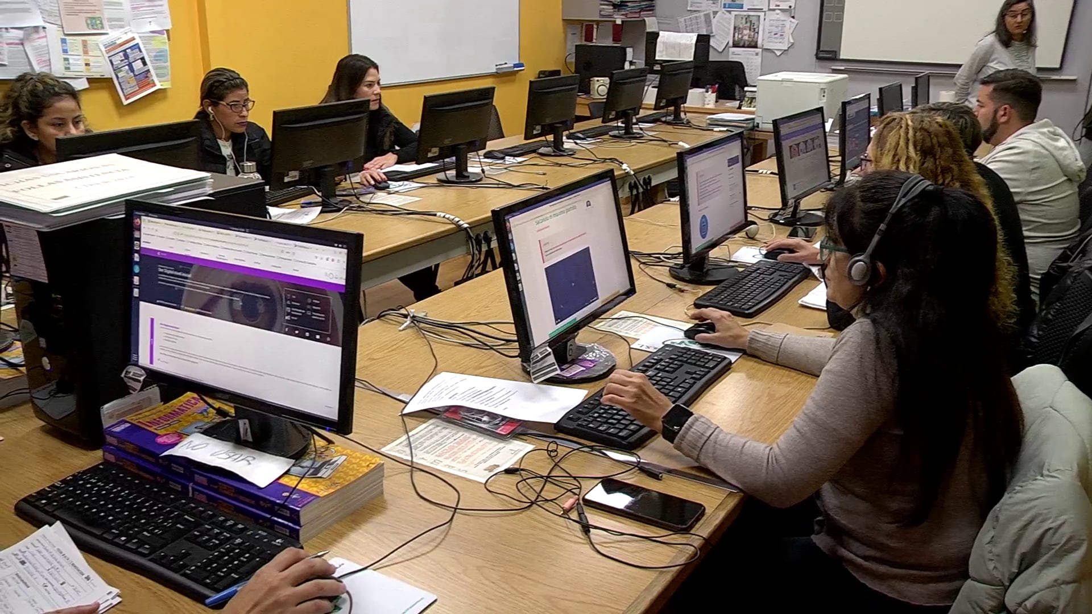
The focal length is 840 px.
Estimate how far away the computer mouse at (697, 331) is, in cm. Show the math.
Endpoints: (684, 336), (714, 324)
Actual size ≈ 8.0 cm
Size in the image = √((714 - 684)² + (336 - 324)²) = 32 px
Distance from the camera = focal length × actual size / size in the image = 840 × 8.0 / 32 = 210.0 cm
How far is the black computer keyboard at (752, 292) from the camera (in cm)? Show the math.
Endpoints: (693, 305), (811, 271)
Actual size ≈ 34.7 cm
Size in the image = √((811 - 693)² + (305 - 271)²) = 123 px
Distance from the camera = focal length × actual size / size in the image = 840 × 34.7 / 123 = 237.0 cm
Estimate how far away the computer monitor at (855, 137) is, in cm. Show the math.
Endpoints: (855, 96), (855, 175)
Actual size ≈ 35.0 cm
Size in the image = 175 - 96 = 79 px
Distance from the camera = focal length × actual size / size in the image = 840 × 35.0 / 79 = 372.2 cm
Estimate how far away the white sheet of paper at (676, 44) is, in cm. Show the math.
Endpoints: (656, 46), (695, 46)
Actual size ≈ 28.0 cm
Size in the image = 695 - 656 = 39 px
Distance from the camera = focal length × actual size / size in the image = 840 × 28.0 / 39 = 603.1 cm
